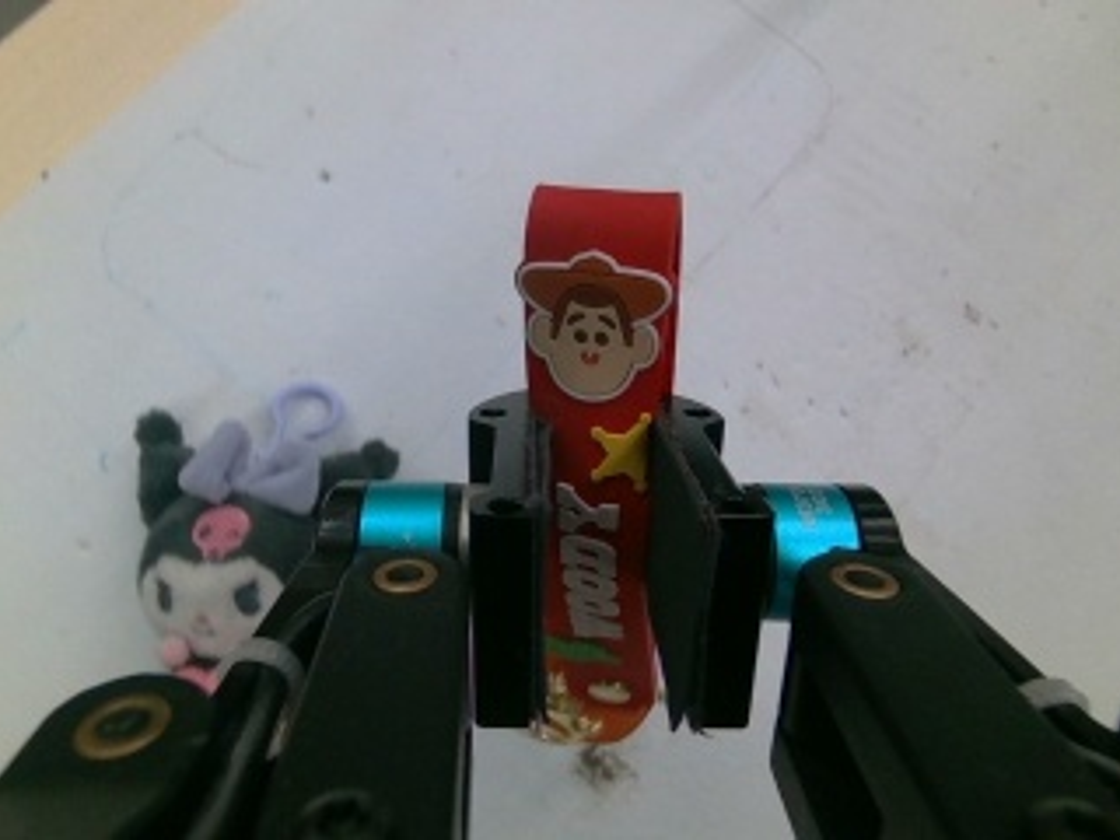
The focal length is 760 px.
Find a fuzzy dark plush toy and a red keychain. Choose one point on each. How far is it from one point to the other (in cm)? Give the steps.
Fuzzy dark plush toy: at (229, 495), depth ≈ 25.5 cm
Red keychain: at (600, 428), depth ≈ 10.5 cm
Gap in the image plane ≈ 11.0 cm
Depth gap = 25.5 − 10.5 = 15.0 cm
Total distance = √(gap in the image plane² + depth gap²) = √(11.0² + 15.0²) = 18.6 cm
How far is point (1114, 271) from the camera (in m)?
0.327
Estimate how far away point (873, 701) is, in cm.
5.7
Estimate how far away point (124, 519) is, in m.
0.297
